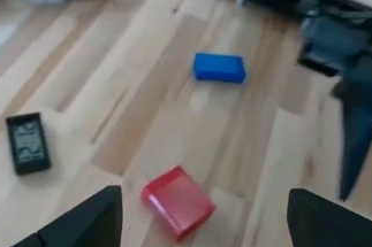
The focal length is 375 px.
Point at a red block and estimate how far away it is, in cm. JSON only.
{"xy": [178, 202], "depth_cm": 34.3}
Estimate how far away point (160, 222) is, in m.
0.357
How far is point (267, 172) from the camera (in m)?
0.411
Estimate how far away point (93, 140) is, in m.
0.398
